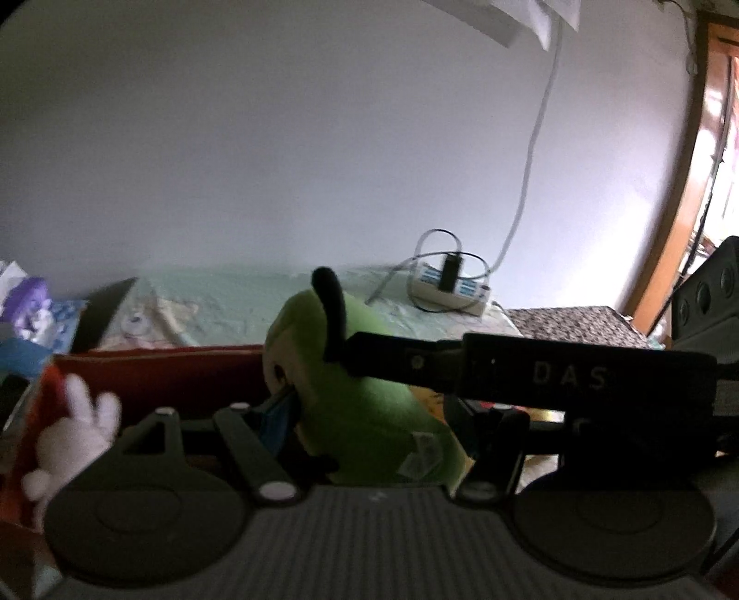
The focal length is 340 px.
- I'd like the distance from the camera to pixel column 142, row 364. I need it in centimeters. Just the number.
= 25.9
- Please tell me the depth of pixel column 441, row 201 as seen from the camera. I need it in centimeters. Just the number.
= 73.0
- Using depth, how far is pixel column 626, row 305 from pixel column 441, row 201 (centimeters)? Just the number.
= 106.3
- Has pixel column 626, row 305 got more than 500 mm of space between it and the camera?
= yes
